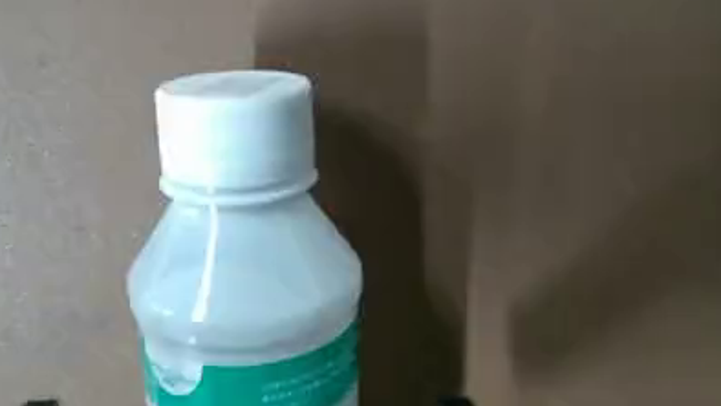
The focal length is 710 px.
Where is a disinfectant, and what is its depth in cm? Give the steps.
Position in the image: (247, 344)
Edges: (140, 336), (358, 334)
Size in pixels = sqrt((358 - 140)^2 + (336 - 334)^2) = 218 px
True size ≈ 4.1 cm
Depth = focal length * true size / size in pixels = 710 * 4.1 / 218 = 13.4 cm
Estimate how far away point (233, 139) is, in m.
0.122
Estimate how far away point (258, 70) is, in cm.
15.3
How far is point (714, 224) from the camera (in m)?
0.149
